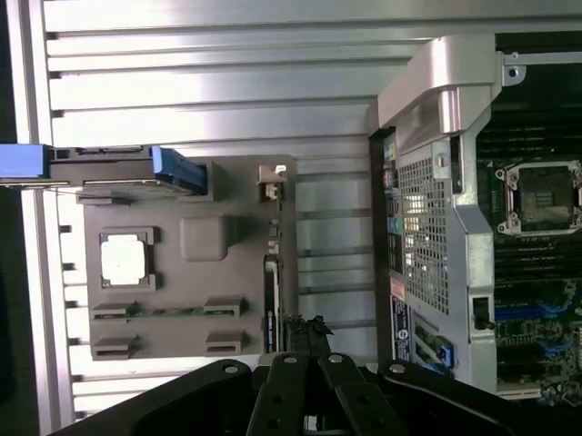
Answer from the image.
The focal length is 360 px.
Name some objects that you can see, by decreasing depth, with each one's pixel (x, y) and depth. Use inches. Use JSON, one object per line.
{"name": "gray parts tray", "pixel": [184, 276], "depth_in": 14.7}
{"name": "green computer motherboard", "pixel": [529, 161], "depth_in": 14.4}

